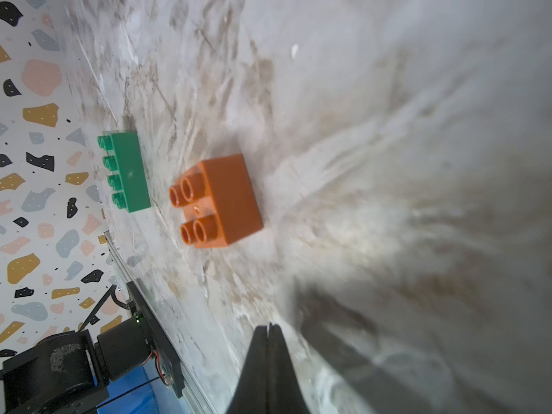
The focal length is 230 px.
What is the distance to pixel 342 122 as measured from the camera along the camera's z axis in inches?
2.48

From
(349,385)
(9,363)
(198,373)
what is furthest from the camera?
(9,363)

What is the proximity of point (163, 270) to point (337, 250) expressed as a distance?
21.9 cm

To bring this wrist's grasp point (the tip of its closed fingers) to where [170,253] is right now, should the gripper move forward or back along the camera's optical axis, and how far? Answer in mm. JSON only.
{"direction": "forward", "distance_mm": 111}

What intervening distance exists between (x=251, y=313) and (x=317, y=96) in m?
0.105

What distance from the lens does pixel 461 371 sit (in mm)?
58

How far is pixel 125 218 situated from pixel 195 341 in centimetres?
19.5

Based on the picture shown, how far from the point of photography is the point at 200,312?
0.186 meters

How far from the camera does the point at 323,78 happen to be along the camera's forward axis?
0.064m

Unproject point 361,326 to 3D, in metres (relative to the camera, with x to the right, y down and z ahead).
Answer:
(0.027, 0.036, 0.076)

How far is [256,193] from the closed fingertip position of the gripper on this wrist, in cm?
5.6

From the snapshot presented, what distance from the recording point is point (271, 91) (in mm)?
78

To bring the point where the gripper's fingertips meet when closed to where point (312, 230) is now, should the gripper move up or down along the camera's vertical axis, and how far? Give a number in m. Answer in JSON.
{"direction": "up", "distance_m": 0.043}

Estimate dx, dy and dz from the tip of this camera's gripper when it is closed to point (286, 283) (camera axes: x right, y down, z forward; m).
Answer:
(0.007, -0.020, 0.002)

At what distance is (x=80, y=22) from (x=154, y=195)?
0.200 metres

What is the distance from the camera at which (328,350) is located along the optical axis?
0.089 meters

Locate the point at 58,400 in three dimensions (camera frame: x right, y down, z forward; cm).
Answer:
(-25.0, 20.7, 25.9)

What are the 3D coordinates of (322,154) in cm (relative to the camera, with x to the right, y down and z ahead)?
(1.4, -1.5, 7.0)

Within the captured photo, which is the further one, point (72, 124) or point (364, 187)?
point (72, 124)

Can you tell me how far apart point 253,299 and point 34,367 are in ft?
1.090

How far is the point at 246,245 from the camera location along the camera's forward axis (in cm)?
11.2

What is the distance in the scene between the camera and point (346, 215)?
69 millimetres

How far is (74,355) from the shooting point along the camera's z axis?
0.285 m

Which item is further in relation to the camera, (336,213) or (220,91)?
(220,91)

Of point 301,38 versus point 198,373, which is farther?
point 198,373

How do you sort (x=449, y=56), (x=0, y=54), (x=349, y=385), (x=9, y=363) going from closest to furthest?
(x=449, y=56) → (x=349, y=385) → (x=9, y=363) → (x=0, y=54)

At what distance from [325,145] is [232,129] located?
4.6 centimetres
